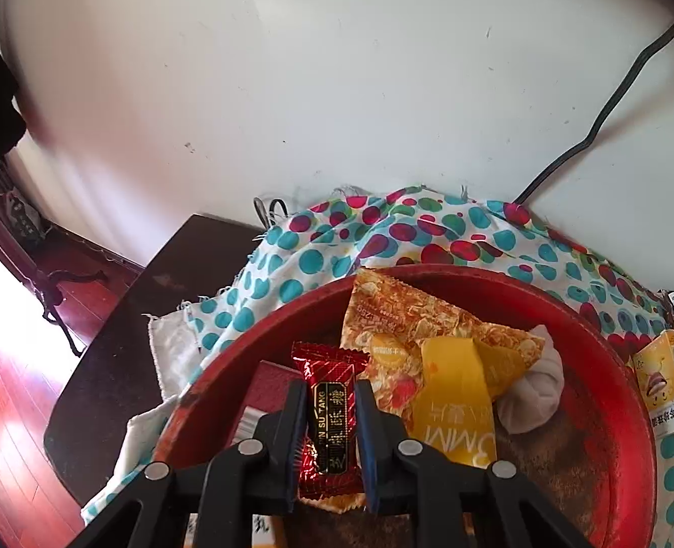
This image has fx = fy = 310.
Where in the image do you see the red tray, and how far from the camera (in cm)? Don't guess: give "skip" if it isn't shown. <486, 279>, 18.6 cm
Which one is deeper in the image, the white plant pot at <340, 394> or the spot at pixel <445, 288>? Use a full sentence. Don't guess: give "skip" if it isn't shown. skip
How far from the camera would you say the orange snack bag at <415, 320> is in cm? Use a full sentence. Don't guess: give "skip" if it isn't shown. The orange snack bag at <415, 320> is at a depth of 16.1 cm.
